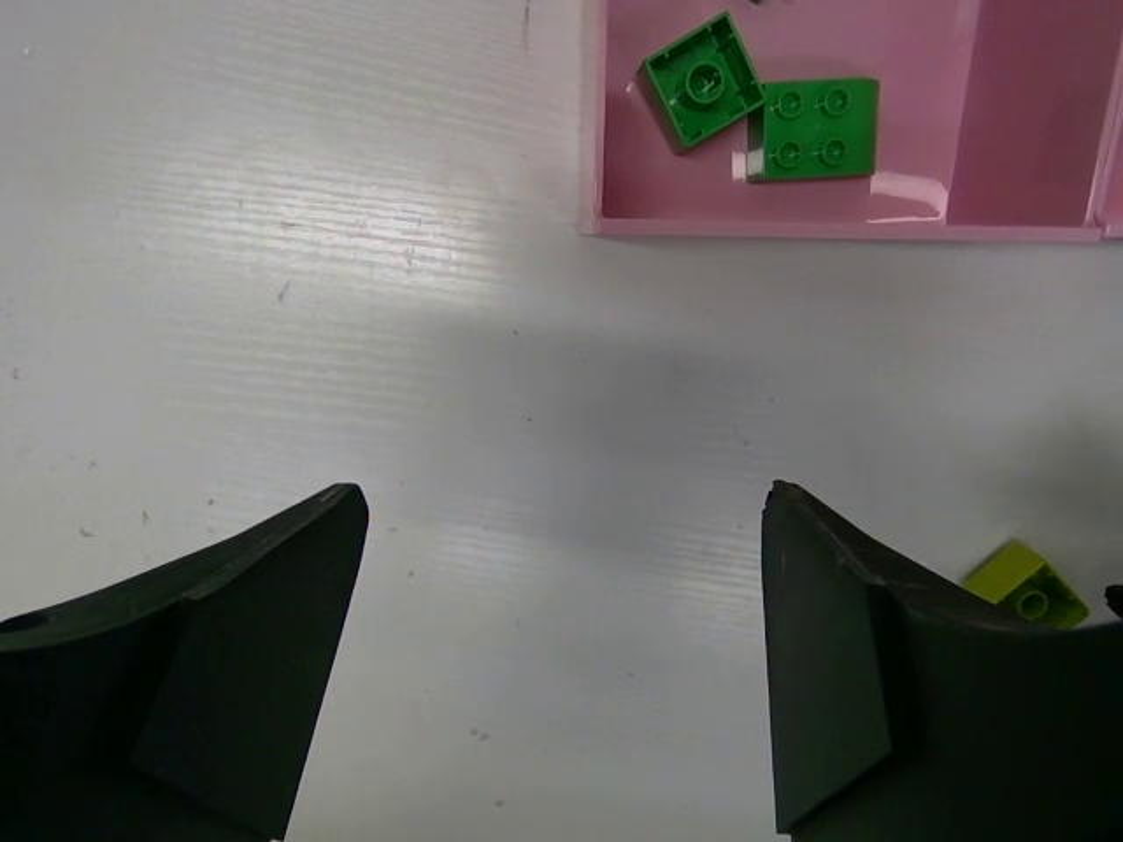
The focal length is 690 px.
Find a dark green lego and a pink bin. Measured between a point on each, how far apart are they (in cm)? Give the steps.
Dark green lego: at (699, 83), depth: about 23.8 cm
Pink bin: at (1001, 141), depth: about 23.7 cm
Offset in the image plane: about 10.7 cm
Depth offset = 23.8 - 23.7 = 0.1 cm
Straight-line distance = sqrt(offset in the image plane^2 + depth offset^2) = sqrt(10.7^2 + 0.1^2) = 10.7 cm
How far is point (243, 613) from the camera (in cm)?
9.7
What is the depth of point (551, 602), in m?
0.30
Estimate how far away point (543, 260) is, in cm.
26.5
